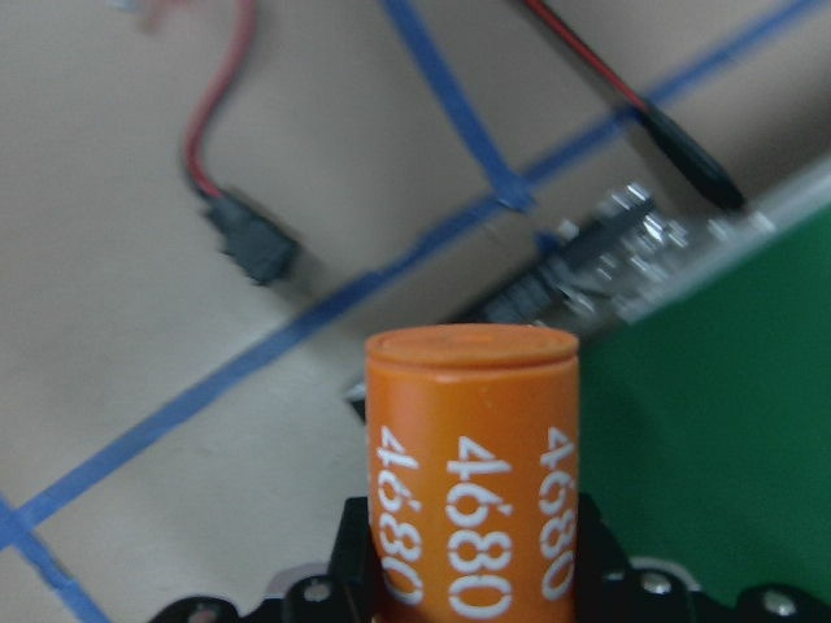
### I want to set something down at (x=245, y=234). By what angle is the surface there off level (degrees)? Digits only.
9

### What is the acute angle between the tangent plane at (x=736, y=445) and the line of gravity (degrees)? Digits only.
86

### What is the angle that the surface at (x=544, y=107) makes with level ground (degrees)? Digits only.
0

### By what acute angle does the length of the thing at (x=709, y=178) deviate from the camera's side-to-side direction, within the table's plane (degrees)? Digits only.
48

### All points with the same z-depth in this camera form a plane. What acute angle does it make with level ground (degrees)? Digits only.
9

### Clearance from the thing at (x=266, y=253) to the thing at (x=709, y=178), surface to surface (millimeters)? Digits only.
145

